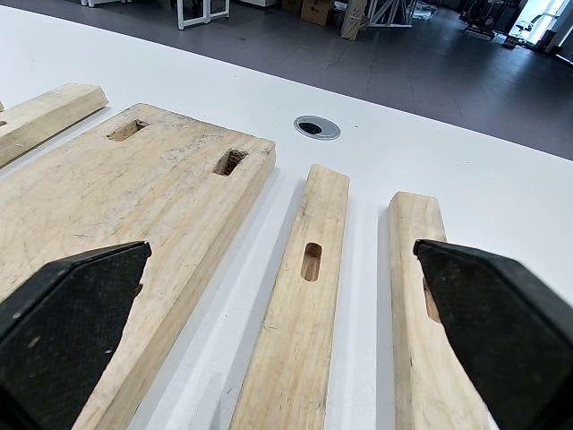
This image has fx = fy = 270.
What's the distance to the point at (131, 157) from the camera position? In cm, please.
Roughly 19.7 centimetres.

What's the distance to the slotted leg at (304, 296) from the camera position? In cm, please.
Roughly 14.8 centimetres.

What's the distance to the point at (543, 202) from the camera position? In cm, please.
Roughly 29.5 centimetres.

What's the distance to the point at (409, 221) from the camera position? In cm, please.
Roughly 20.8 centimetres.

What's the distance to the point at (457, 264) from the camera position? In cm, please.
Roughly 7.3 centimetres.

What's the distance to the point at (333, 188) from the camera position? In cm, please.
Roughly 22.0 centimetres.

